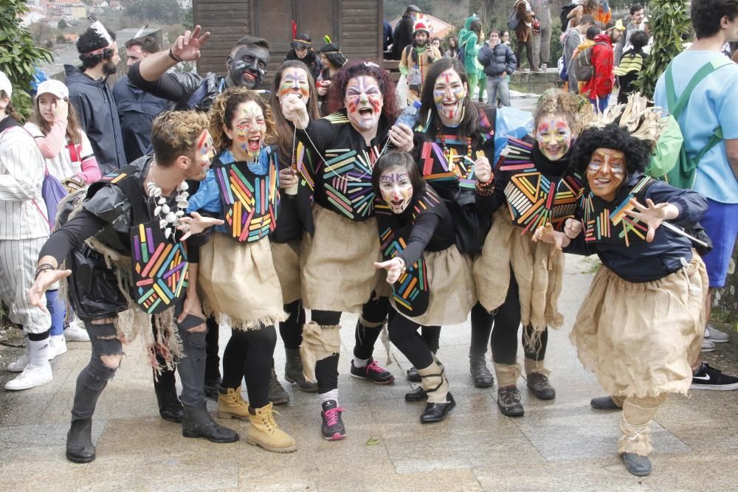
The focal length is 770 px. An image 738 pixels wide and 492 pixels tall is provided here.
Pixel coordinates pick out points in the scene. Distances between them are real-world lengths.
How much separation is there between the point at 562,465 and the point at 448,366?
128 cm

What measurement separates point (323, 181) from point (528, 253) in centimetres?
106

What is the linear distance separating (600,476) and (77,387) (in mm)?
2340

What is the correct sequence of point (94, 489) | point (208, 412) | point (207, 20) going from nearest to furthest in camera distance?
point (94, 489)
point (208, 412)
point (207, 20)

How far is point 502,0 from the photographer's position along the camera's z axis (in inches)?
1191

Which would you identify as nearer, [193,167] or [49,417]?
[193,167]

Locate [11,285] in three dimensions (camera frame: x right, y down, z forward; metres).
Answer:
(-1.99, 0.22, 4.27)

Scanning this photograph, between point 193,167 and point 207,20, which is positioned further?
point 207,20

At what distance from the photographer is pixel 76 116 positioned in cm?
479

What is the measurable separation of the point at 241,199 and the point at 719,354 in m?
2.98

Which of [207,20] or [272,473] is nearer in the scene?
[272,473]

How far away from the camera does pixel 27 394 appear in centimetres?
422

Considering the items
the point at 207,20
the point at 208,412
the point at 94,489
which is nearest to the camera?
the point at 94,489

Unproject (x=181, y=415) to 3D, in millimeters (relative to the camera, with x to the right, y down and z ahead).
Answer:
(-949, 858, 3879)

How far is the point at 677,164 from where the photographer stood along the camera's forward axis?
155 inches

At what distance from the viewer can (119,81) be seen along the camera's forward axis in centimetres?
548

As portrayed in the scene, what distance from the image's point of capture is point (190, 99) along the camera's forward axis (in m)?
4.32

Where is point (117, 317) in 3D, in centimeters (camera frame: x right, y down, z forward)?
(-111, 32, 339)

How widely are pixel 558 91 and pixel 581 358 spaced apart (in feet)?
4.24

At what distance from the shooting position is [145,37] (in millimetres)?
5777

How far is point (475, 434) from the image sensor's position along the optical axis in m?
3.73

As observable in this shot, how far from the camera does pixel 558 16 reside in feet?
86.2

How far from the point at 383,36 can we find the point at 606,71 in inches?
276
